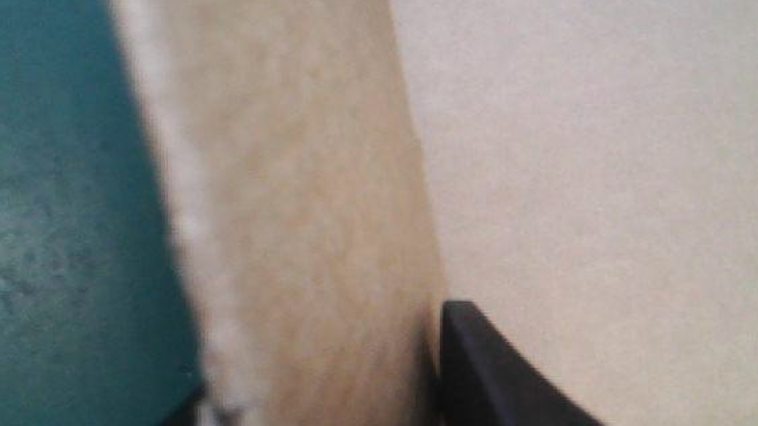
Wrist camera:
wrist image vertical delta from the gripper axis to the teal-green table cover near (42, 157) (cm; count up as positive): +2.3
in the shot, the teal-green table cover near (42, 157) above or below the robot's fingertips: above
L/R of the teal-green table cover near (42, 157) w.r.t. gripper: left
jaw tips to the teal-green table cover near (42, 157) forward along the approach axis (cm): 4.4
